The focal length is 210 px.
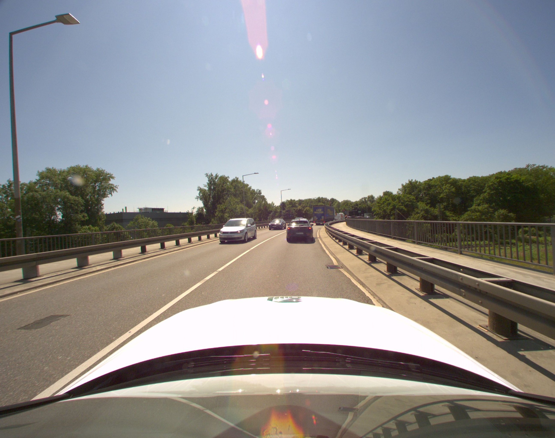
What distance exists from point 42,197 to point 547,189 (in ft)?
563

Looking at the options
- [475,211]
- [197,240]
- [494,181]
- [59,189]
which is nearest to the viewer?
[197,240]

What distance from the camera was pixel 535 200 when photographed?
2613 inches

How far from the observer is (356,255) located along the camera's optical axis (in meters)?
7.35

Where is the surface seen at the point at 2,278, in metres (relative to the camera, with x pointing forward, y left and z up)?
(5.63, 7.57, -1.62)

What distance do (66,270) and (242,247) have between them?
671 centimetres

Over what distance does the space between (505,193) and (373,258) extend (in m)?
96.9

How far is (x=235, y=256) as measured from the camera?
8.46 m

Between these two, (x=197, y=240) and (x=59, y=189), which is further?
(x=59, y=189)

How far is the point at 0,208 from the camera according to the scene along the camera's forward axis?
7100cm

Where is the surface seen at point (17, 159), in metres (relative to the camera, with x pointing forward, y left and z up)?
(7.55, 9.60, 2.08)

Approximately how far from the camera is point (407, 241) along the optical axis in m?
9.64

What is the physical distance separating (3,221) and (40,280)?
10898 centimetres

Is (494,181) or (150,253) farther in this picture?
(494,181)

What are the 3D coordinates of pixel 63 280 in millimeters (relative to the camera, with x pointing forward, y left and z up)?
(5447, 5706, -1635)

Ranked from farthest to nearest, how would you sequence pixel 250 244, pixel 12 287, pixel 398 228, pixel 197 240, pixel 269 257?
pixel 197 240 → pixel 250 244 → pixel 398 228 → pixel 269 257 → pixel 12 287

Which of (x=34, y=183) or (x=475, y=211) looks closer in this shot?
(x=475, y=211)

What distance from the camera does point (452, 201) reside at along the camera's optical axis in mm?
78034

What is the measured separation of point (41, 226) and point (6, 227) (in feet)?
59.0

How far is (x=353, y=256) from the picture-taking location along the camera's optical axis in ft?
24.2

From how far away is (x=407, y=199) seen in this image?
79.0 metres

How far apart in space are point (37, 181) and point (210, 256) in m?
115

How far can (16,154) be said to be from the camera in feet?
24.7
